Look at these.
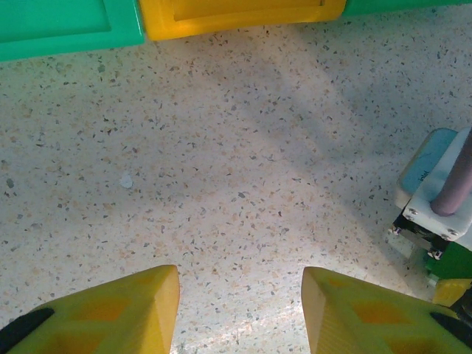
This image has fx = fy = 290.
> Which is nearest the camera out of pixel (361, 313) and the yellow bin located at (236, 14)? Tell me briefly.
Looks like pixel (361, 313).
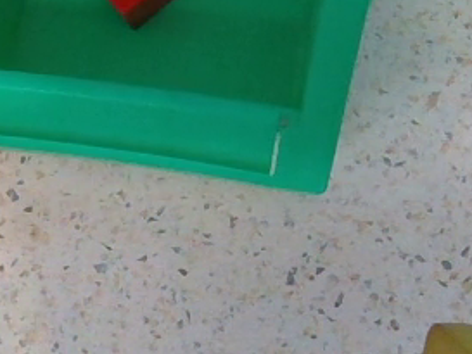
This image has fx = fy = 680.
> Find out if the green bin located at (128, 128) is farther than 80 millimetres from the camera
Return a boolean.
true
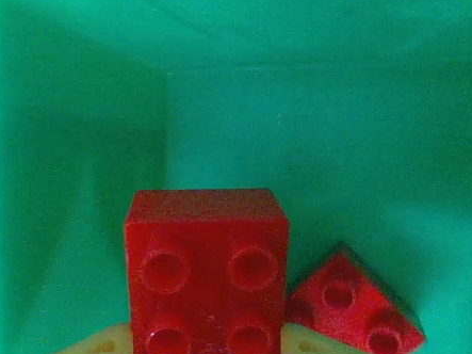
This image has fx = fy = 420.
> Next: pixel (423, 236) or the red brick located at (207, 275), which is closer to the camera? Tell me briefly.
The red brick located at (207, 275) is nearer the lens.
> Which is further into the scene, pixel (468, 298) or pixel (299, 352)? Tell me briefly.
Pixel (468, 298) is deeper.
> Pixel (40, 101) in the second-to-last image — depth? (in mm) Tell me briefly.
Roughly 185 millimetres from the viewpoint.
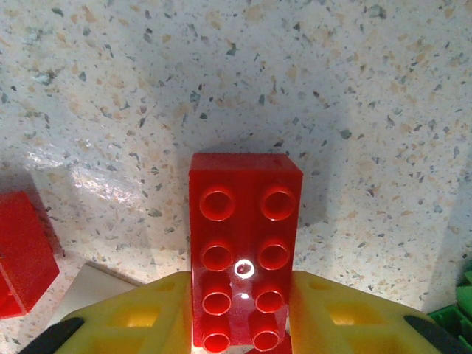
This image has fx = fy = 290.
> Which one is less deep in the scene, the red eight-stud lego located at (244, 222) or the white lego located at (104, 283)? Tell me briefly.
The red eight-stud lego, I think.
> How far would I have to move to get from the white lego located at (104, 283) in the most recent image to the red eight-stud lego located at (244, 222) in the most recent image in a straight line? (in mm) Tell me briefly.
The distance is about 60 millimetres.
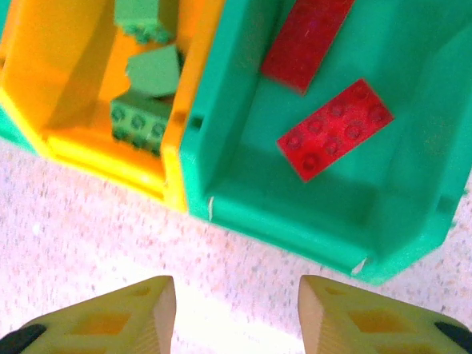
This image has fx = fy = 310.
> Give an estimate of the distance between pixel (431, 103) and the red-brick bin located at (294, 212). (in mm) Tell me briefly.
roughly 96 millimetres
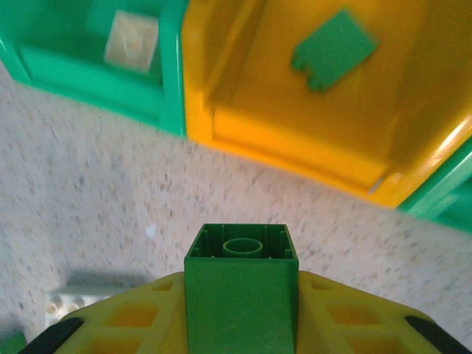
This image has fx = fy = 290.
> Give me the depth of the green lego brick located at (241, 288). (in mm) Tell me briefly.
Estimated at 77 millimetres.
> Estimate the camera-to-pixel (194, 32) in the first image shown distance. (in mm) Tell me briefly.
It's 160 millimetres away.
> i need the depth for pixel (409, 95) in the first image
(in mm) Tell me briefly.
About 220 millimetres from the camera.
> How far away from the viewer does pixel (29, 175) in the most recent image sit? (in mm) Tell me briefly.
I'd say 214 millimetres.
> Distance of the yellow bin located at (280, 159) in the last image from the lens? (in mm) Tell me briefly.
Roughly 155 millimetres from the viewpoint.
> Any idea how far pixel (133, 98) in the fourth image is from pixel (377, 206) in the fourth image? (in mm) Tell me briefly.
Looks like 93 millimetres.
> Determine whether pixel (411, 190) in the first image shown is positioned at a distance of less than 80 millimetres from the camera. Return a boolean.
false
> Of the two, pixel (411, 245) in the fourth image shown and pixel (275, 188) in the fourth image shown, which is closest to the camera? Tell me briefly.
Pixel (275, 188) in the fourth image shown is closest.
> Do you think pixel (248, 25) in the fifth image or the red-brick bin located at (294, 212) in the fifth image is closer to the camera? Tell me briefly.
Should be pixel (248, 25) in the fifth image.
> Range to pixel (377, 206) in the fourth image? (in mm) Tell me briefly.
About 107 millimetres from the camera.
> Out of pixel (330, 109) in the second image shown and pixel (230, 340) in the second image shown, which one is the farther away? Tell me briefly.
Pixel (230, 340) in the second image shown, it's more distant.
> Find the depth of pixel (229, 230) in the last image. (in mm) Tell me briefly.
About 108 millimetres.
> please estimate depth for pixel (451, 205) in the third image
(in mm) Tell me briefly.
The depth is 124 millimetres.
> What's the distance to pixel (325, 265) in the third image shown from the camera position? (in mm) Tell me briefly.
118 millimetres from the camera.
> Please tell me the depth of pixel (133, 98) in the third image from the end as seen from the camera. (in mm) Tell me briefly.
I'd estimate 88 millimetres.
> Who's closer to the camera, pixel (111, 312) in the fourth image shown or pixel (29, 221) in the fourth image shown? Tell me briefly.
Pixel (111, 312) in the fourth image shown is the nearer one.
